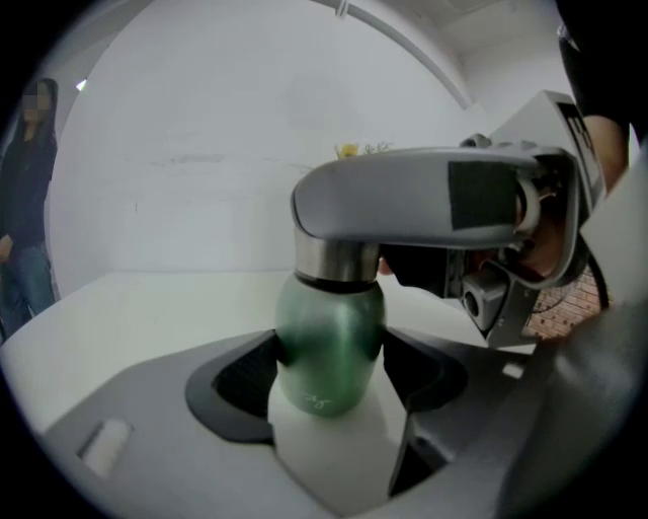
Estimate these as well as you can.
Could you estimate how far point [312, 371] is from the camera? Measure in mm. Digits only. 72
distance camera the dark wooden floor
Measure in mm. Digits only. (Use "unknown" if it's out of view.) unknown
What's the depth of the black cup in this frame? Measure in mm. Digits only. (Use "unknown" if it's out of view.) unknown
